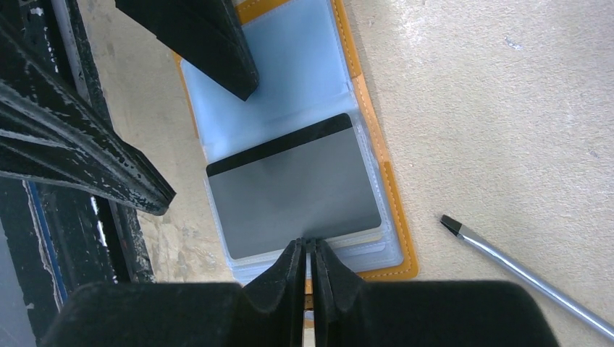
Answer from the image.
Estimate the camera's range to point (x=113, y=27).
20.5 cm
Estimate the camera's range to point (x=253, y=45).
16.0 cm
Estimate the camera's range to point (x=313, y=189).
15.3 cm
